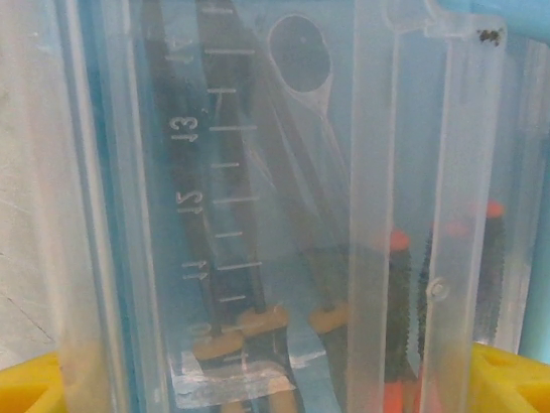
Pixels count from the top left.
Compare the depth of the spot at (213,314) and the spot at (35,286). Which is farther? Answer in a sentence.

Of the spot at (213,314) and the spot at (35,286), the one sitting further away is the spot at (35,286).

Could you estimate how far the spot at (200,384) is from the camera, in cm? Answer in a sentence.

In camera coordinates, the spot at (200,384) has a depth of 11.0 centimeters.

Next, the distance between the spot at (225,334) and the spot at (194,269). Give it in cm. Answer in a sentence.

The 3D distance between the spot at (225,334) and the spot at (194,269) comes to 2.2 centimeters.

